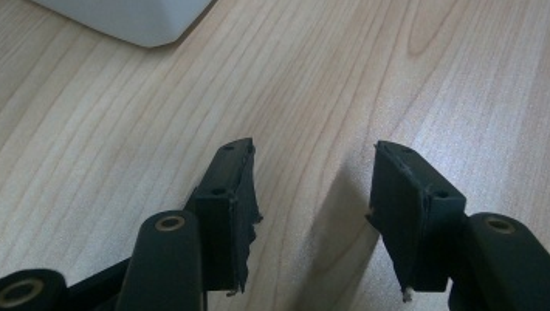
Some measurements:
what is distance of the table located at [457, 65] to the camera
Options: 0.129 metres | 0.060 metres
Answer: 0.129 metres
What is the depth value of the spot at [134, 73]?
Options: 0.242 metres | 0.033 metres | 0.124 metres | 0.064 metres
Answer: 0.124 metres
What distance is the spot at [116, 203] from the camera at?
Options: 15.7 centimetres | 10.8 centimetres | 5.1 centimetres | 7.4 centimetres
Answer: 10.8 centimetres
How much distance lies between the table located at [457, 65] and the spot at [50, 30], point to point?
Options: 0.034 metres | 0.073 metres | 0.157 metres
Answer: 0.157 metres
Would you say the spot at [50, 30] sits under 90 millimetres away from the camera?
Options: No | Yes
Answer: No
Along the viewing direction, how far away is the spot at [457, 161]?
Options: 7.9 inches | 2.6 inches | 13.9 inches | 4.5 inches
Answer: 4.5 inches
